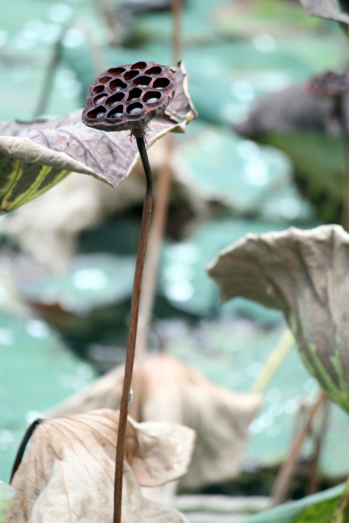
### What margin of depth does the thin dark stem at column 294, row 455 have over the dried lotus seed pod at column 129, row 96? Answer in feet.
1.5

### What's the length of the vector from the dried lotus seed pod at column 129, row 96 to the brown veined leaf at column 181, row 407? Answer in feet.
1.9

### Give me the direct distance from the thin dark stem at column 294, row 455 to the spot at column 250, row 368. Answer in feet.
1.5

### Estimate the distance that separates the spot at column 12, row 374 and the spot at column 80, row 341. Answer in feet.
0.6

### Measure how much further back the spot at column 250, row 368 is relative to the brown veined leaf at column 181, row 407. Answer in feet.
1.4

